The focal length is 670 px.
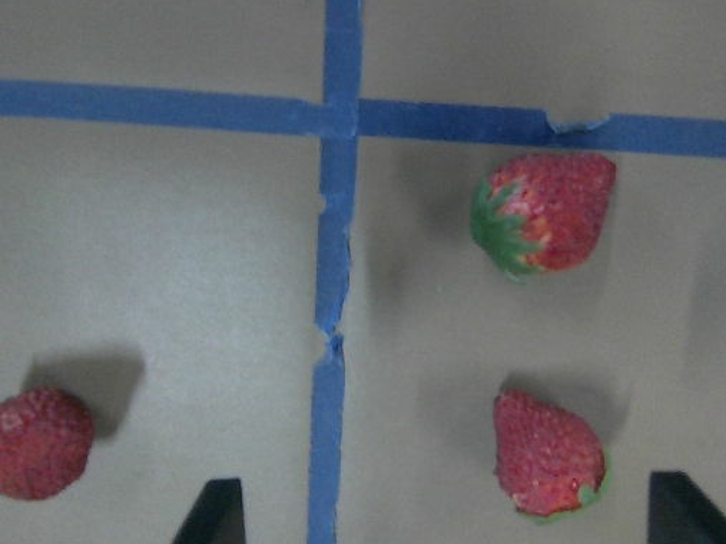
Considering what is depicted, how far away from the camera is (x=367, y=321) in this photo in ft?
0.639

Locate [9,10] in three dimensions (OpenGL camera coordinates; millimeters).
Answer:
(-92, 68, -175)

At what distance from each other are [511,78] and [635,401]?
0.336ft

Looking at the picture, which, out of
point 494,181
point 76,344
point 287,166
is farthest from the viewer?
point 76,344

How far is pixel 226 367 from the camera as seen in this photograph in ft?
0.665

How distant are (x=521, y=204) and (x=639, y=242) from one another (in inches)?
1.90

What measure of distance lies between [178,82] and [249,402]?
0.314 feet

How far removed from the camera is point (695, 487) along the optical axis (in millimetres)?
134

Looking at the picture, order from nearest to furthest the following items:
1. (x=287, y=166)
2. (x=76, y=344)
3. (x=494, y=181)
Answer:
(x=494, y=181), (x=287, y=166), (x=76, y=344)

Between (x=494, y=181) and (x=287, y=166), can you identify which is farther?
(x=287, y=166)

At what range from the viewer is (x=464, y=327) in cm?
19.3

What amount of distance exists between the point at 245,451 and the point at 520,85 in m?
0.137

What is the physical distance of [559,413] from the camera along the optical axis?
0.188 meters

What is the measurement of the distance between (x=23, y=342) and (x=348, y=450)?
0.340ft

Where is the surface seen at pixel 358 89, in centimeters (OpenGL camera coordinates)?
(-0.1, 4.8, -17.4)

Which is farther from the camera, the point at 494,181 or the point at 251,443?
the point at 251,443

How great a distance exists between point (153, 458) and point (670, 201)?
0.568 ft

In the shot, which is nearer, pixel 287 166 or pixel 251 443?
pixel 287 166

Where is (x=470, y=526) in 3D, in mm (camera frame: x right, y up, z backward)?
(35, -81, -214)

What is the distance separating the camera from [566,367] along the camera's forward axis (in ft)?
0.640

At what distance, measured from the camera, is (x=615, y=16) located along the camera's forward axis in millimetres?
164

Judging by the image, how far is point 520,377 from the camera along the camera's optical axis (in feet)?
0.646

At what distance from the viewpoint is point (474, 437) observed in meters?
0.204
